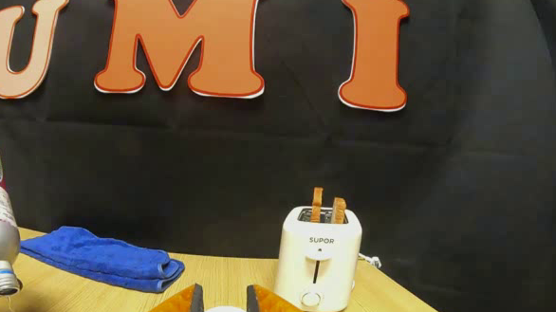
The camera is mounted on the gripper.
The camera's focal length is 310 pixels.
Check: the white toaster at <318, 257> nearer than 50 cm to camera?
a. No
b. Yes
b
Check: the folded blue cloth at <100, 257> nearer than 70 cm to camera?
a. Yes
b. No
a
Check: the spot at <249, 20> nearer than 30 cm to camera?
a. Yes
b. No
b
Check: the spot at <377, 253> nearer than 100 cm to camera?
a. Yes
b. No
a
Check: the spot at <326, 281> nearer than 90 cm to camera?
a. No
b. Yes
b
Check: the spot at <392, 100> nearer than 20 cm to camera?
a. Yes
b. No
b
